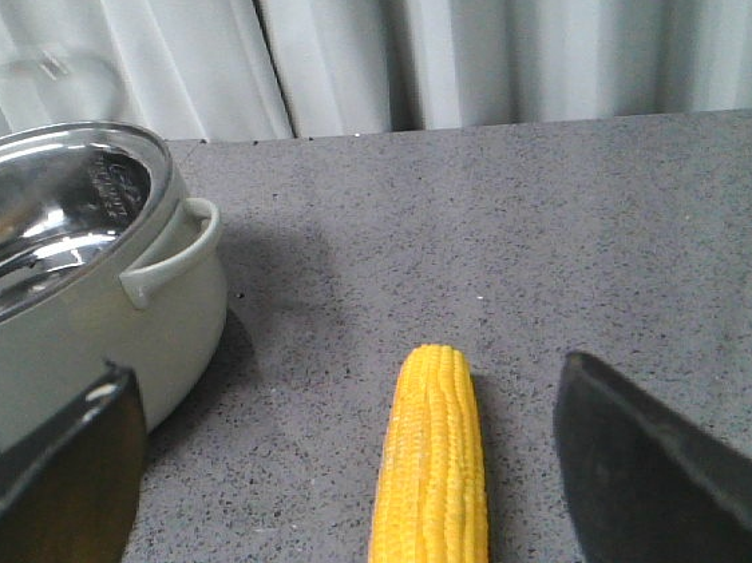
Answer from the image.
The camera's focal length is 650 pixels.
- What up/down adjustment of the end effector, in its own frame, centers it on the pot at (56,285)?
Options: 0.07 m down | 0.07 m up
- 0.07 m down
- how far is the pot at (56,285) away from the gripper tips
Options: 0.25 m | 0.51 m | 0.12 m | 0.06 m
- 0.25 m
